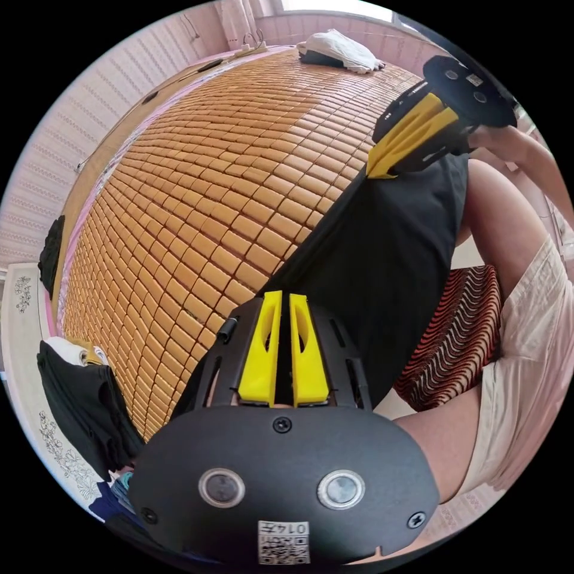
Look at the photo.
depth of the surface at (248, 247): 20.5 cm
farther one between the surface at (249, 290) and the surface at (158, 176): the surface at (158, 176)
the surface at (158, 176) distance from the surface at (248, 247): 29.9 cm
